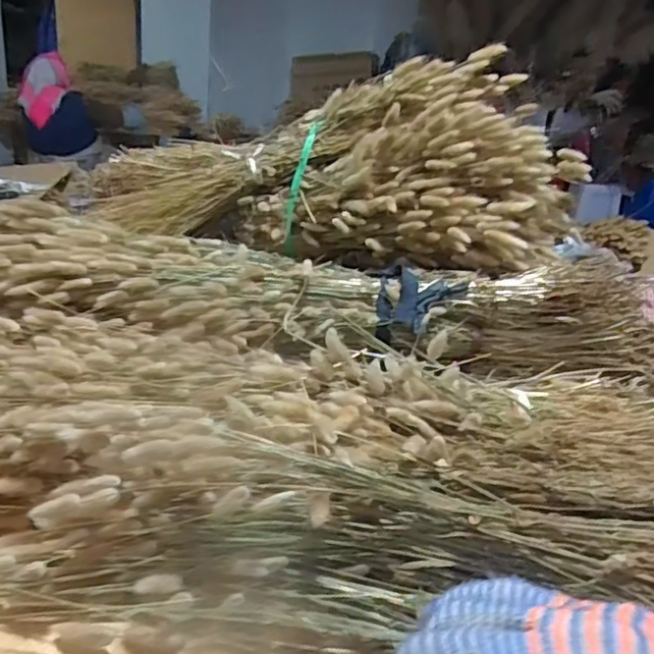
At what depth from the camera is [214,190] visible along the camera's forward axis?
1.10 m

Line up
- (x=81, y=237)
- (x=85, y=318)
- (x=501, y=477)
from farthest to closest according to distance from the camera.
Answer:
(x=81, y=237) → (x=85, y=318) → (x=501, y=477)

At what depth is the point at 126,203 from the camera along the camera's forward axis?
45.43 inches

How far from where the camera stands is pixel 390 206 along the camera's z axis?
38.89 inches

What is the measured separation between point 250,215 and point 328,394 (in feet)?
1.71

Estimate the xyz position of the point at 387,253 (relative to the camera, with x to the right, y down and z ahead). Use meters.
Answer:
(0.098, -0.119, 1.019)

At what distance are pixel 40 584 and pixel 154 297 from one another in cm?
38.7

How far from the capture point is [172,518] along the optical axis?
1.842 feet

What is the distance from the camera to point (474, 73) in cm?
108.9

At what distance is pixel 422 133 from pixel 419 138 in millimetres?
20

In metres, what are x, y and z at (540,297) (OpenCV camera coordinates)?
(0.303, -0.042, 0.890)

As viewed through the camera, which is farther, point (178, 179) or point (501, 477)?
point (178, 179)

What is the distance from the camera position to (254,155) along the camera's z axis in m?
1.13

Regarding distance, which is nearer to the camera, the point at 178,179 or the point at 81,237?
the point at 81,237

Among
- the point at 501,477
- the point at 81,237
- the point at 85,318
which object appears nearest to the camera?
the point at 501,477

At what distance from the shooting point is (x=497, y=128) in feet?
3.31

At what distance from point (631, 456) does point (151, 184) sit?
0.89 meters

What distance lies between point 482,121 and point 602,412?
1.663 feet

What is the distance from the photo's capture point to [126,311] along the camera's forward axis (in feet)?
2.70

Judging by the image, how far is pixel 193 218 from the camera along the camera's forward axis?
109.2 cm

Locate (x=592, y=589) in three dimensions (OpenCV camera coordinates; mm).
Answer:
(227, 225, 537)

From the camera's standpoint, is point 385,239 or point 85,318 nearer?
point 85,318

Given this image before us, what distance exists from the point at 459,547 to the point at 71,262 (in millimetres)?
586
